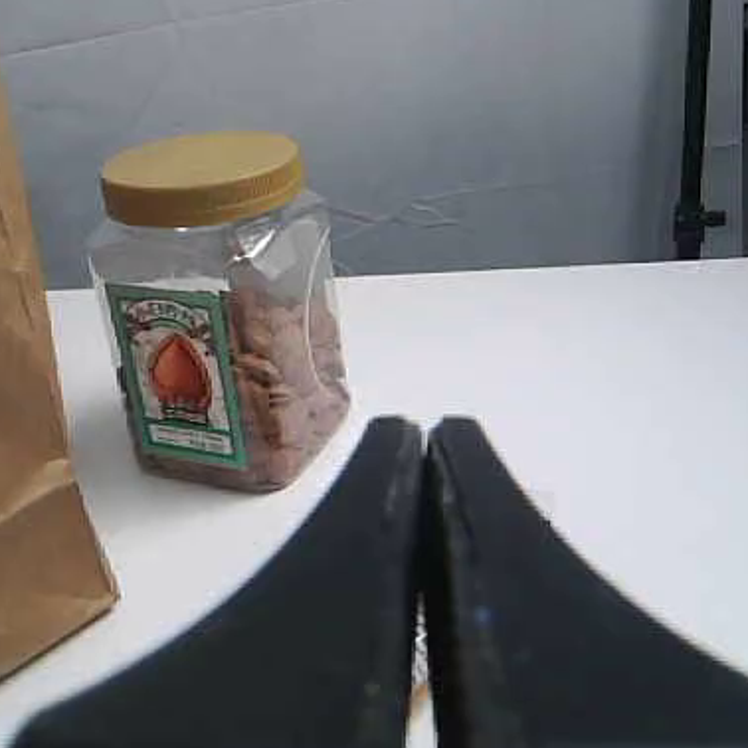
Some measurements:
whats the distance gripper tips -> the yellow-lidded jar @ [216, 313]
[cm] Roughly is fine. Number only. 36
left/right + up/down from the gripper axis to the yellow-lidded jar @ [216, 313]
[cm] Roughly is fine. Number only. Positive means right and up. [-9, -11]
